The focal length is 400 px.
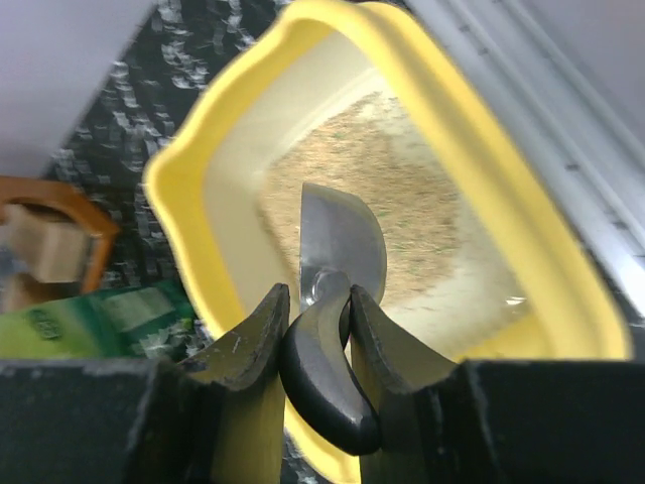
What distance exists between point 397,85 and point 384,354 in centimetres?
19.5

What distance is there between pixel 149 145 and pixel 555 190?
1.746 ft

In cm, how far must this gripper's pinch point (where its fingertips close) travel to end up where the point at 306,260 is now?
2.0

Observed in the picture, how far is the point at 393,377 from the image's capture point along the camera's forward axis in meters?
0.068

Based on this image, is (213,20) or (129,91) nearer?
(213,20)

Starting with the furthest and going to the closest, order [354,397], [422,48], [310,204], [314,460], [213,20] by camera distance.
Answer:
[213,20] > [314,460] > [422,48] > [310,204] > [354,397]

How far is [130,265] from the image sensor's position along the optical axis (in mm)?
617

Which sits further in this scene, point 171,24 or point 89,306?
point 171,24

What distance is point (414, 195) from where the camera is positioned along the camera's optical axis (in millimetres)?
373

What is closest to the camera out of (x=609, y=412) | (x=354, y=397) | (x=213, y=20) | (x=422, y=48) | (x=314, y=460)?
(x=609, y=412)

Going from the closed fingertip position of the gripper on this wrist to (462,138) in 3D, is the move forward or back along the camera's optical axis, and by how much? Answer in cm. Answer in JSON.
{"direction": "forward", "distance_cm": 8.4}

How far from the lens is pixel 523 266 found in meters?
0.227

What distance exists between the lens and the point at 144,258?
597 millimetres

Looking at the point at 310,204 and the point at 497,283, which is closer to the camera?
the point at 310,204

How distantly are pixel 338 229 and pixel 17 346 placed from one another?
1.205 feet

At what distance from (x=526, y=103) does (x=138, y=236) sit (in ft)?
1.786

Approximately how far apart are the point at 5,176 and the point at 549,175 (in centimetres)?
75.2

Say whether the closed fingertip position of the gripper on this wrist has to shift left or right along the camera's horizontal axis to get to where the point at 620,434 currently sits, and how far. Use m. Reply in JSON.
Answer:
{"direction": "right", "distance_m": 0.025}

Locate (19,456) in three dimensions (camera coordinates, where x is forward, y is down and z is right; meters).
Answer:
(0.030, 0.016, -0.023)

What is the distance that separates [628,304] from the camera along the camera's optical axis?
303mm

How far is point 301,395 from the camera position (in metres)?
0.091

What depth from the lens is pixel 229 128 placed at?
382 millimetres

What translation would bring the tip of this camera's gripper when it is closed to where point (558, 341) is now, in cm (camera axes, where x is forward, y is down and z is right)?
(7.8, 3.6, 13.7)

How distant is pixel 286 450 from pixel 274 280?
20.9 centimetres

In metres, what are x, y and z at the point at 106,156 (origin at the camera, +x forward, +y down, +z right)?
(0.643, -0.147, -0.362)

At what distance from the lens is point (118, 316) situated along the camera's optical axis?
0.462 m

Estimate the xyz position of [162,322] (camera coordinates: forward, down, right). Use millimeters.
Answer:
(503, 97, -210)
